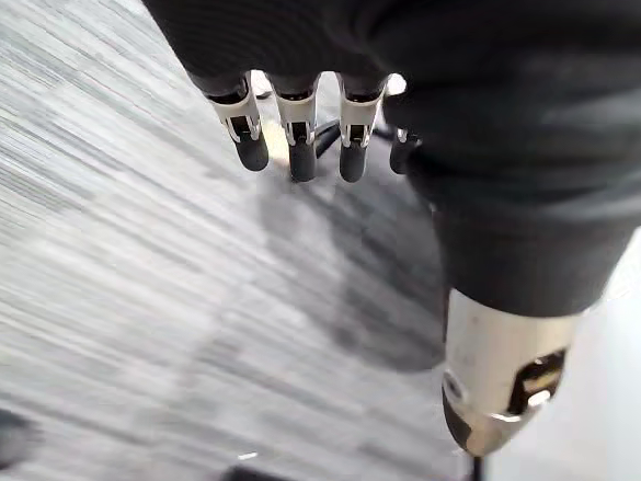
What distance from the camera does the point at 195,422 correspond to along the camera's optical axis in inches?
22.24

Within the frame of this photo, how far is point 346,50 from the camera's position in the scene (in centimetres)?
7.2

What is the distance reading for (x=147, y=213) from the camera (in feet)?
2.253

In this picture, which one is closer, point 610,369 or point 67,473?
point 67,473

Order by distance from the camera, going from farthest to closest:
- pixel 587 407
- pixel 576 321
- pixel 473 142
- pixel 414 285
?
pixel 414 285, pixel 587 407, pixel 576 321, pixel 473 142

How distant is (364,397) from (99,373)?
20.59 inches

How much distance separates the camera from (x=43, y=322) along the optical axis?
527 millimetres

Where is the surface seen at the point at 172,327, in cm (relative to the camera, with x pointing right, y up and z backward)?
(-27.3, -16.1, -61.7)

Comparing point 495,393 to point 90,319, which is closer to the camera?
point 495,393

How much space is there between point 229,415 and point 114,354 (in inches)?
8.73

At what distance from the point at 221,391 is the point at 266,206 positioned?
43.5 centimetres

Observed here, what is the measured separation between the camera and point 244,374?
64.1cm

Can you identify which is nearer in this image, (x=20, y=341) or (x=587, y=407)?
(x=20, y=341)

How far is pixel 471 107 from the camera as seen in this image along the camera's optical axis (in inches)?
2.55

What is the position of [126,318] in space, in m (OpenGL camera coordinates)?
(-0.337, -0.136, -0.586)

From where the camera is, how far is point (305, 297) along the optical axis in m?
0.782

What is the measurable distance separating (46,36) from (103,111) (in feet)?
0.670

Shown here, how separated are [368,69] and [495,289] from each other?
0.233 feet

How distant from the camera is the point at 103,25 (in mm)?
827

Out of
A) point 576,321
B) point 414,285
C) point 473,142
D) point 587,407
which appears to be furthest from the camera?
point 414,285

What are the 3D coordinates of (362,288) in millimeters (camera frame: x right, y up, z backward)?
(112, -130, -880)

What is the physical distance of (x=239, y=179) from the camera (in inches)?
32.80

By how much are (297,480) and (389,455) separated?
0.755 ft
